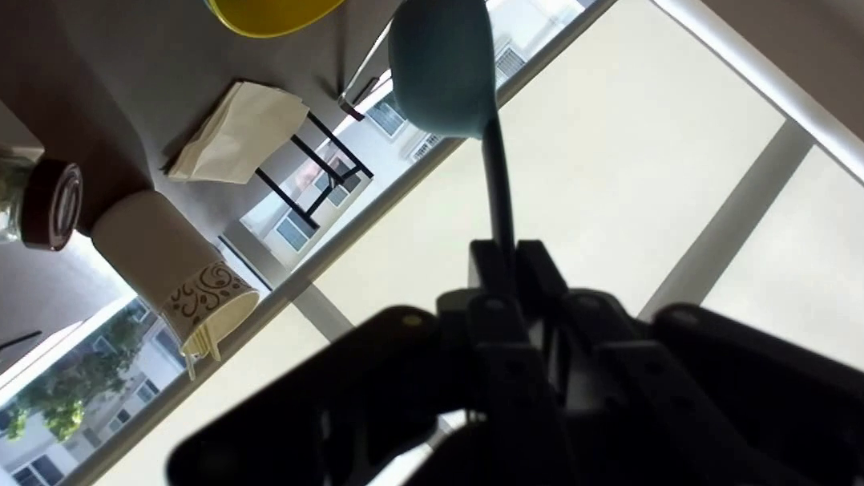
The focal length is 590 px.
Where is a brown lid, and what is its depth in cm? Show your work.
Position in the image: (53, 196)
Endpoints: (45, 248), (58, 160)
Size in the image = √((58 - 45)² + (248 - 160)²) = 89 px
Real size ≈ 4.2 cm
Depth = focal length × real size / size in the image = 590 × 4.2 / 89 = 27.8 cm
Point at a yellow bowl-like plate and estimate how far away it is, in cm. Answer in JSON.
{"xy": [277, 11], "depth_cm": 38.8}
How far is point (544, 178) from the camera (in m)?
1.54
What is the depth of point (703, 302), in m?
1.45
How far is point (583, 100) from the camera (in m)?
1.64
